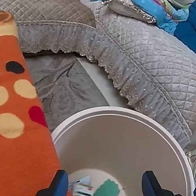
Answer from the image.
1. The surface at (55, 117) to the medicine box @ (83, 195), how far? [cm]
48.8 centimeters
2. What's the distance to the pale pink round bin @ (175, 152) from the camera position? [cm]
29.5 centimeters
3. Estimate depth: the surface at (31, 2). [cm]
82.7 centimeters
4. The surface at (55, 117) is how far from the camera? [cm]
81.3 centimeters
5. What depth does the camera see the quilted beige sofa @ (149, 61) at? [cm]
72.1 centimeters
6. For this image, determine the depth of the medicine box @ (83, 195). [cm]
37.8 centimeters
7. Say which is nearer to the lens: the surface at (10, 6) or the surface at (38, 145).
The surface at (38, 145)
